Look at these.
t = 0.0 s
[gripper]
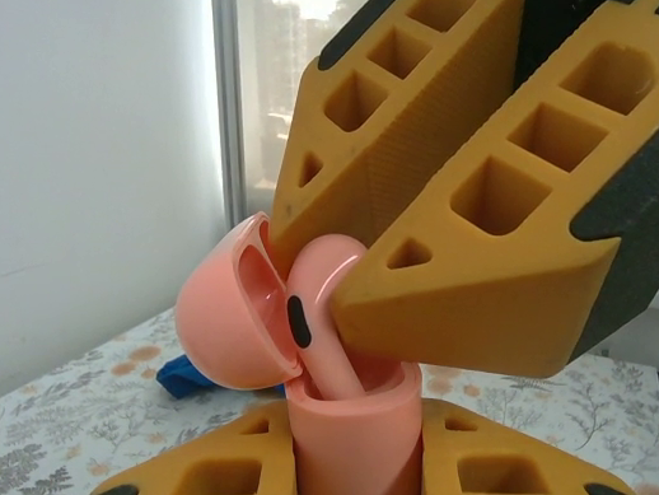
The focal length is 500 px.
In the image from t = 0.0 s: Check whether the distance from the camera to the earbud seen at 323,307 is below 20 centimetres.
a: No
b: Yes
b
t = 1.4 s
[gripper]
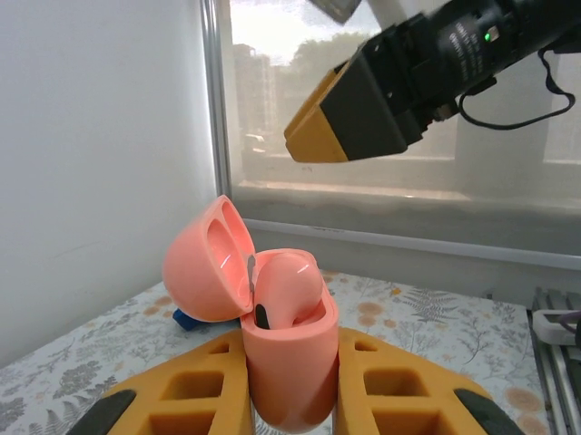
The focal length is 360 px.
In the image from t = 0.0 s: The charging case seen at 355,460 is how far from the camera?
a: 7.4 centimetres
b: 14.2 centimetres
a
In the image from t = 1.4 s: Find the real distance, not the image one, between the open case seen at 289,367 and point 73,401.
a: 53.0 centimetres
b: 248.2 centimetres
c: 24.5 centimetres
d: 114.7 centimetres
a
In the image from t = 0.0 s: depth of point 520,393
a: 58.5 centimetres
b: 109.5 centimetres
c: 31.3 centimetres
a
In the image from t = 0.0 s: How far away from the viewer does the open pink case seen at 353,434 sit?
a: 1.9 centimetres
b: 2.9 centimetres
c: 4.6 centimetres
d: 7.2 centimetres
d
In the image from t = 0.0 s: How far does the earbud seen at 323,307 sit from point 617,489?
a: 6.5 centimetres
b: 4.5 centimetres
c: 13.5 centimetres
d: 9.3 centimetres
b
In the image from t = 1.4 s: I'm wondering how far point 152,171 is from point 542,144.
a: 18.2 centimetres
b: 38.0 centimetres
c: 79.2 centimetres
c
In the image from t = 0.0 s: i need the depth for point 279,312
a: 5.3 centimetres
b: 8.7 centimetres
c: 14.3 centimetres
b
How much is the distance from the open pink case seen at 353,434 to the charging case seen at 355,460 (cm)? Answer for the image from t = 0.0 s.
0.5 centimetres
